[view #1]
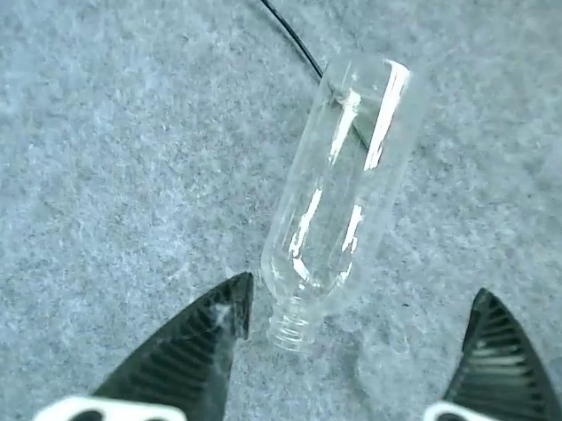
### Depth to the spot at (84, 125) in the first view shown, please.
~188 mm.

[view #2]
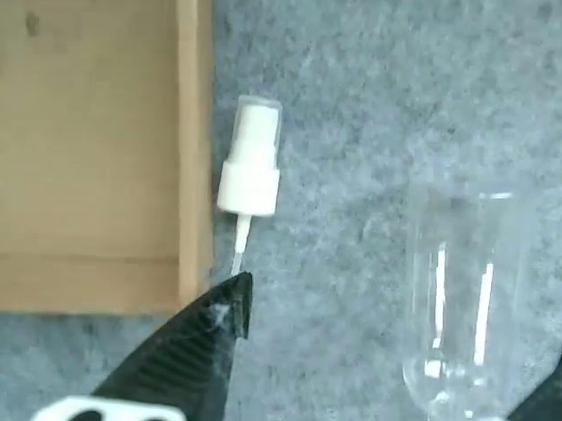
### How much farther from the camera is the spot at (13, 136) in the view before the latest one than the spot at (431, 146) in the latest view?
28 mm.

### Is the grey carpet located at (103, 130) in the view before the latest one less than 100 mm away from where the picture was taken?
No.

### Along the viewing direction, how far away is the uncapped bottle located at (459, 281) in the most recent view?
~173 mm.

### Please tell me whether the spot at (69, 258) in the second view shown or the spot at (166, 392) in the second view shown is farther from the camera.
The spot at (69, 258) in the second view shown.

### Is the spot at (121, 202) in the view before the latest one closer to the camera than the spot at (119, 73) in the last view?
No.

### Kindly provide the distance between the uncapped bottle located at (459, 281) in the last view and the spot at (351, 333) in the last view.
~53 mm.

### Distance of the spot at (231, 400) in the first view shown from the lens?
~175 mm.

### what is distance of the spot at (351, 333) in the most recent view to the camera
~179 mm.

